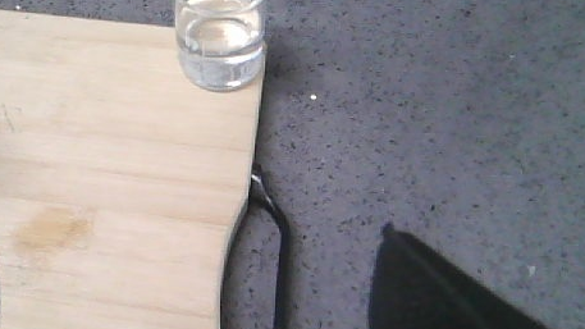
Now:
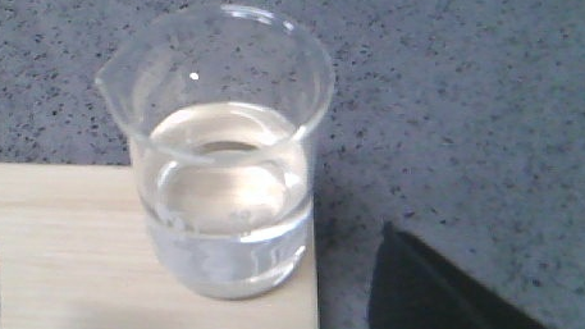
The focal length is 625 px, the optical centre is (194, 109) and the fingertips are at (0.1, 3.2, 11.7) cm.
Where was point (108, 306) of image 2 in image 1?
[156, 91]
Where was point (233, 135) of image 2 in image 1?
[226, 8]
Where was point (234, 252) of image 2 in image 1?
[221, 67]
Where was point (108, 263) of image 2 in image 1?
[156, 72]
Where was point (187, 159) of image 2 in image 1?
[202, 17]
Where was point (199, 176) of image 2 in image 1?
[206, 29]
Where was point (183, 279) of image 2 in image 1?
[194, 81]
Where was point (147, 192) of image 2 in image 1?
[181, 32]
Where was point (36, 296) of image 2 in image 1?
[120, 84]
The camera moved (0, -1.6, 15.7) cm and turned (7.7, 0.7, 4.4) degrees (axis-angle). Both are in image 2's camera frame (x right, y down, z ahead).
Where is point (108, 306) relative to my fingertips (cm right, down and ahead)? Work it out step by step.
Match in image 1: (156, 91)
Lens distortion: small
With the camera's turn undone = (156, 91) rotated by (-7.7, -0.7, -4.4) degrees = (150, 178)
Disparity in y = 178 - 306 = -128 px
Pixels from centre = 178 - 109 = 69 px
Depth = (focal length * move down - pixels from centre * move ahead) / disparity = (625 * (-1.6) - 69 * 15.7) / (-128) = (-1000 - 1083.3) / (-128) = -2083.3 / (-128) = 16.3 cm
Right of the camera = (x - centre x) * depth / focal length = (108 - 194) * 16.3 / 625 = -2.2 cm
Down from the camera = (y - centre y) * depth / focal length = (306 - 109) * 16.3 / 625 = 5.1 cm
From the fingertips = (right, down, depth) - fingertips = (-2.2, 5.1, 16.3) - (0.1, 3.2, 11.7) = (-2.3, 1.9, 4.6) cm
Between the fingers? no
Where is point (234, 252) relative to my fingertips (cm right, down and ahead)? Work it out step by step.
Match in image 1: (221, 67)
Lens distortion: small
With the camera's turn undone = (221, 67) rotated by (-7.7, -0.7, -4.4) degrees = (213, 149)
Disparity in y = 149 - 252 = -103 px
Pixels from centre = 149 - 109 = 40 px
Depth = (focal length * move down - pixels from centre * move ahead) / disparity = (625 * (-1.6) - 40 * 15.7) / (-103) = (-1000 - 628) / (-103) = -1628 / (-103) = 15.8 cm
Right of the camera = (x - centre x) * depth / focal length = (234 - 194) * 15.8 / 625 = 1.0 cm
Down from the camera = (y - centre y) * depth / focal length = (252 - 109) * 15.8 / 625 = 3.6 cm
From the fingertips = (right, down, depth) - fingertips = (1.0, 3.6, 15.8) - (0.1, 3.2, 11.7) = (0.9, 0.4, 4.1) cm
Between the fingers? no
